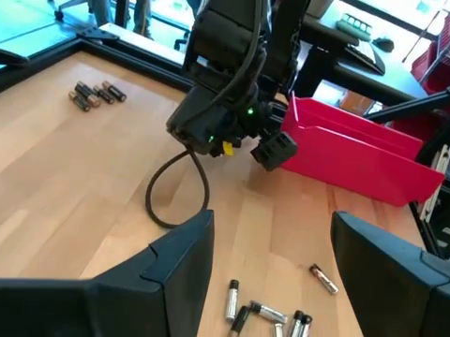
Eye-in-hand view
For a robot that picked up the black-and-copper battery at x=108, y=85, which way would it carry it to reach the red tray at x=356, y=154, left or right in the frame?
right
To get the red tray at x=356, y=154 to the black-and-copper battery, which way does it have to go in the frame: down or up?
up
